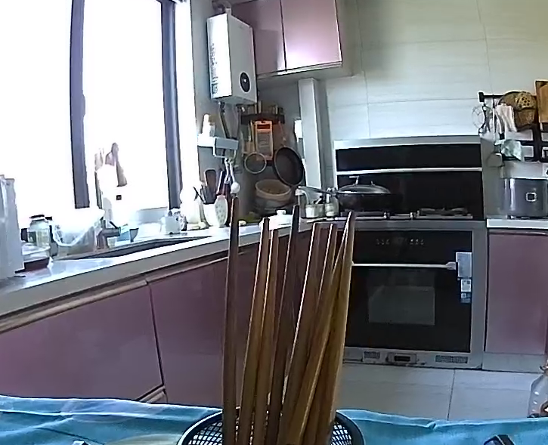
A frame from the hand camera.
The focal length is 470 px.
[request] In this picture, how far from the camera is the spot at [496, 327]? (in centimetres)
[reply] ~213.1 centimetres.
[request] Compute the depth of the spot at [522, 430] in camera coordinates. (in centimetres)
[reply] ~33.3 centimetres.
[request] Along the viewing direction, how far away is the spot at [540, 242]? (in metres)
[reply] ~2.012 metres.
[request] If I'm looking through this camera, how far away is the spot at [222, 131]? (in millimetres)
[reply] ~2679 millimetres.
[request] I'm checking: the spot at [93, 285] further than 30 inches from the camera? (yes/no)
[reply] Yes.
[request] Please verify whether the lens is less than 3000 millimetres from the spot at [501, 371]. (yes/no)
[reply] Yes.
